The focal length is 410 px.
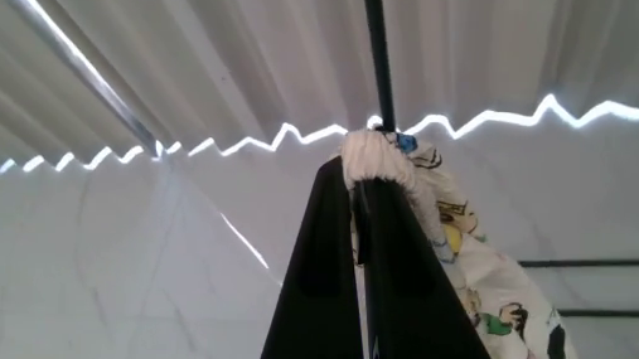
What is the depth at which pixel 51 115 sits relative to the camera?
5.314 ft

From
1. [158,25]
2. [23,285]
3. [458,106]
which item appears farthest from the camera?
[23,285]

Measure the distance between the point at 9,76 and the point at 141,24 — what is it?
643mm

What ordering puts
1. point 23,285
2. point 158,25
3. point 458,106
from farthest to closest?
point 23,285 > point 458,106 > point 158,25

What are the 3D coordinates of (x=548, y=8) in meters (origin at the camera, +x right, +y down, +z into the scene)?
(0.587, -0.439, 1.051)

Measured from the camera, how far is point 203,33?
1.202 meters

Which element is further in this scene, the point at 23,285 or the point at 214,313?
the point at 23,285

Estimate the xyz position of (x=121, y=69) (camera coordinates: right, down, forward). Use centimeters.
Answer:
(-66.3, -36.7, 136.2)

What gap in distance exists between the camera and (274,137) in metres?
1.639

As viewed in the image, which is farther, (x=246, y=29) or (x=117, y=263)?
(x=117, y=263)

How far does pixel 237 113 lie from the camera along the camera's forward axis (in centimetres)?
149.8

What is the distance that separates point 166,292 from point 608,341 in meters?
1.358

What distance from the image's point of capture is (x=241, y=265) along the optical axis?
56.87 inches

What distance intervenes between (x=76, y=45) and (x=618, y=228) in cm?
177.1

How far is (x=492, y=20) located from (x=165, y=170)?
1317mm

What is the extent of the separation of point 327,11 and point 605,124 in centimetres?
100.0

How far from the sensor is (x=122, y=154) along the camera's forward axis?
5.894 feet

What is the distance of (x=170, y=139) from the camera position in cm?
171.0

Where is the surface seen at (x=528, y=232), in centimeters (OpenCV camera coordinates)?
(64.2, 16.3, 126.7)

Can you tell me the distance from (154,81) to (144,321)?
84.3 cm

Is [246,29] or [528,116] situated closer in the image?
[246,29]

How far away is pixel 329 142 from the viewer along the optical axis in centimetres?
157.0

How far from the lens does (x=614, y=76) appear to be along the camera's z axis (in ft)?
4.041
